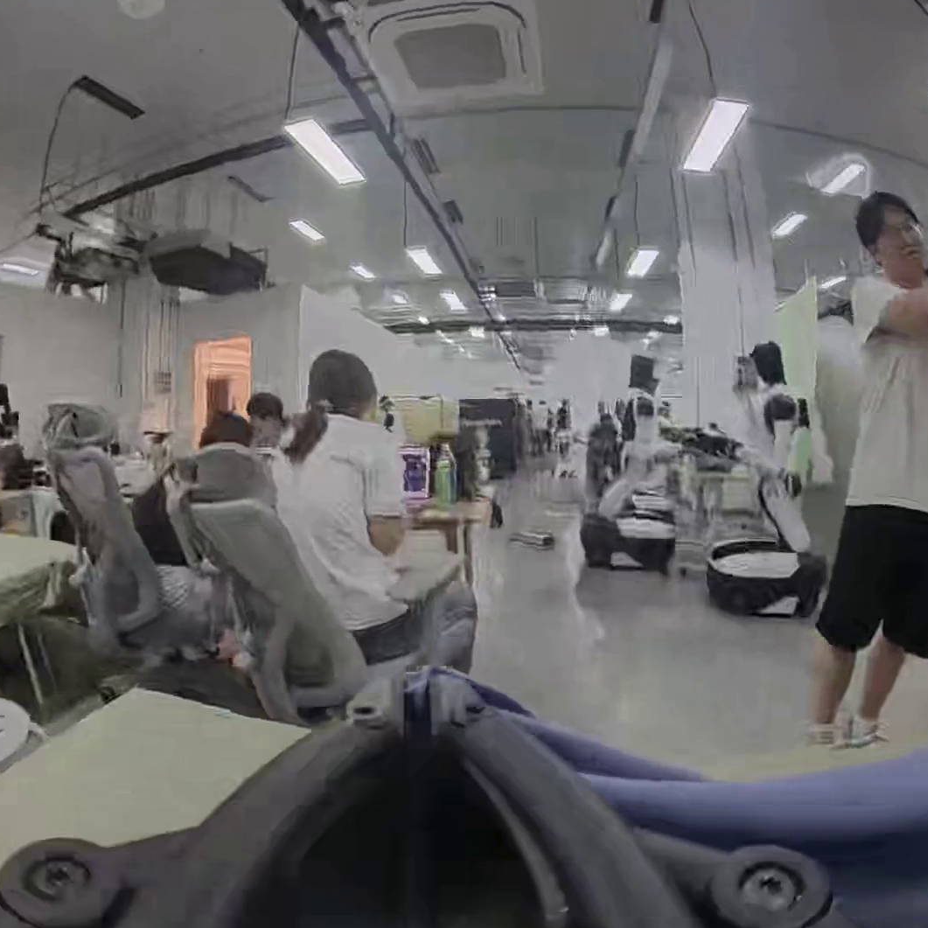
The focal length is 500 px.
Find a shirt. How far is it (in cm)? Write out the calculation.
Location: (348, 480)
Edge pixels: (328, 416), (360, 629)
Size in pixels = √((360 − 328)² + (629 − 416)²) = 215 px
True size ≈ 53.7 cm
Distance = focal length × true size / size in pixels = 500 × 53.7 / 215 = 124.9 cm
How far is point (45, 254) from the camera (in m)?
5.433
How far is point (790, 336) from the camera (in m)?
2.979
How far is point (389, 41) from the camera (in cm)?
214.0
